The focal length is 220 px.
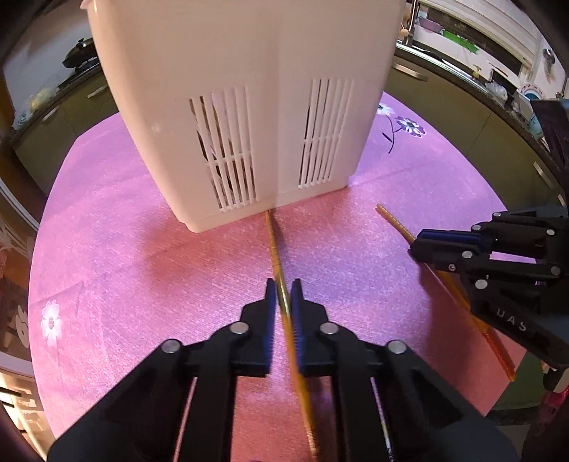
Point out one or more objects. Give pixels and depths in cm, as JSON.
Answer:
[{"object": "tall white slotted utensil holder", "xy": [248, 106], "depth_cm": 9.1}, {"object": "pink flowered tablecloth", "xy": [124, 267], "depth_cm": 13.2}, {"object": "thin golden-brown chopstick", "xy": [274, 242], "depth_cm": 14.6}]

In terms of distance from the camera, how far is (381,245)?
0.486ft

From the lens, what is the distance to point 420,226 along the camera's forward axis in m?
0.16

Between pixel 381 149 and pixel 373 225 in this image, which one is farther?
pixel 381 149

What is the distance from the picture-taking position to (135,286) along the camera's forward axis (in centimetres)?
12.5

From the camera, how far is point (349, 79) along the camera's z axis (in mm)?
94

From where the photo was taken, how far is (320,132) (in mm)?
119

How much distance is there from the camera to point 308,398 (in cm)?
9.6

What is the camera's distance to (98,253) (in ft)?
0.45

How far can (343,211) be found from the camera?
6.40 inches

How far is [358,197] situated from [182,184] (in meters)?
0.13

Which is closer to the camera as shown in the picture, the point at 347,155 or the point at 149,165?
the point at 149,165

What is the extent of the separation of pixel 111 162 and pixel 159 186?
0.18 metres

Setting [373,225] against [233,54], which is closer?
[233,54]

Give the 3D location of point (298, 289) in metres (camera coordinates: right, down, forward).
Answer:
(0.008, 0.029, 0.110)

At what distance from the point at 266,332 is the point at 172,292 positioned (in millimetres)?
81

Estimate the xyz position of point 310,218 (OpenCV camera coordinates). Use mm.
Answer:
(20, -11, 158)

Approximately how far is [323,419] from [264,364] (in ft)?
0.24
